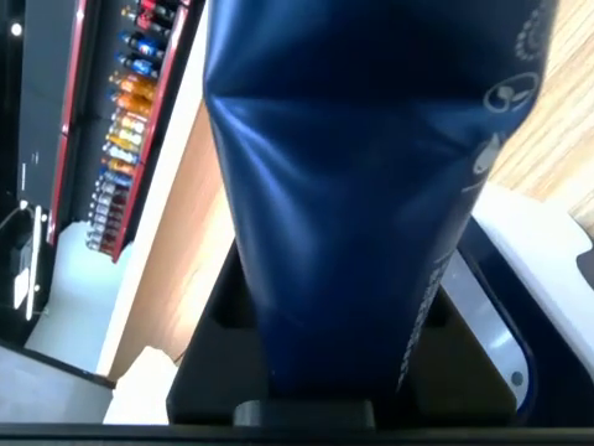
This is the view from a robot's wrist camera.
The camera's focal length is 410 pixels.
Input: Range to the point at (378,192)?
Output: 0.048 m.
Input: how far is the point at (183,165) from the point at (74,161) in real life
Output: 1.887 m.
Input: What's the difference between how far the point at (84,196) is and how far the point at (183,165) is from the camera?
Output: 1.668 m.
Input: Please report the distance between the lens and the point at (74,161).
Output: 1.971 m.
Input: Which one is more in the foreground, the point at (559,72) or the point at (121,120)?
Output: The point at (559,72).
